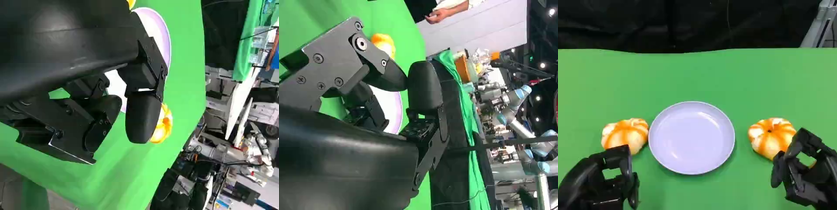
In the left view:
The depth of the spot at pixel (222, 153) minus the depth of the bread at (162, 127) comes out to 7.1 ft.
The scene depth at the plate at (161, 30) is 1.2 ft.
The spot at pixel (188, 10) has a depth from the camera of 1.5 ft.
Of the pair the spot at pixel (269, 173) and the spot at pixel (235, 196), the one farther out is the spot at pixel (235, 196).
The depth of the spot at pixel (216, 190) is 9.2 ft.
